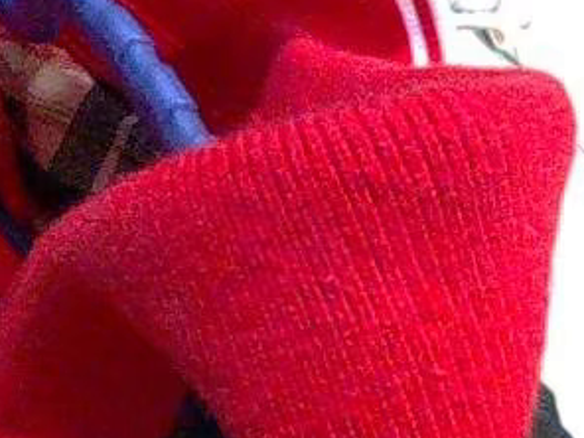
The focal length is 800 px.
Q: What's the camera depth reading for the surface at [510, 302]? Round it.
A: Roughly 0.06 metres.
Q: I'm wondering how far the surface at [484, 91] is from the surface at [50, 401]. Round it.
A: Roughly 0.07 metres.
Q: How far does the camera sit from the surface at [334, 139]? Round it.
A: Roughly 0.06 metres.
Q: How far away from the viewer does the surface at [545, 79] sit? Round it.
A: Roughly 0.07 metres.
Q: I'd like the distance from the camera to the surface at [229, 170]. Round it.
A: Roughly 0.06 metres.
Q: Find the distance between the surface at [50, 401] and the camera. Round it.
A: Roughly 0.10 metres.
